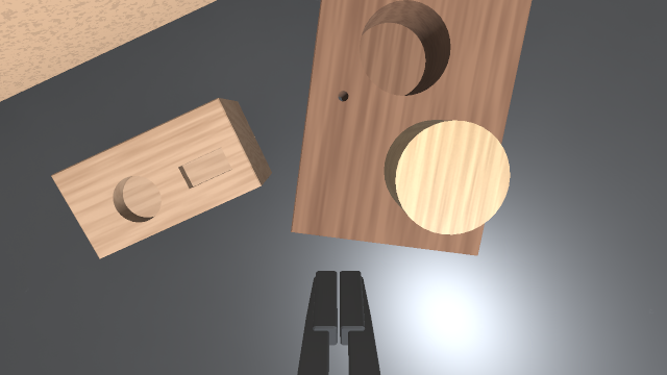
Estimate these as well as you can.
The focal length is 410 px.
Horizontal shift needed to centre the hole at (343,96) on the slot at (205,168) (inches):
2.6
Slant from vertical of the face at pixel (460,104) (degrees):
90
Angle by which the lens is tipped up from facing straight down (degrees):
10
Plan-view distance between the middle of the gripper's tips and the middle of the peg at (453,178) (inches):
2.1
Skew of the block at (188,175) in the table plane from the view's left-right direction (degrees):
24
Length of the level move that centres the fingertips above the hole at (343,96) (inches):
2.6
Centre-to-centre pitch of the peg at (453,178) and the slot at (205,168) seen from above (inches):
3.8
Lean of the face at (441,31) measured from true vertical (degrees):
0
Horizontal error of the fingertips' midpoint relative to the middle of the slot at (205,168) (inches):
2.6
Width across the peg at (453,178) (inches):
1.6
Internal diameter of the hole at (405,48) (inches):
1.5
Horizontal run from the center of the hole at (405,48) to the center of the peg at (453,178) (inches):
2.0
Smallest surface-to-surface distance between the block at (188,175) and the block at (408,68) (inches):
0.6
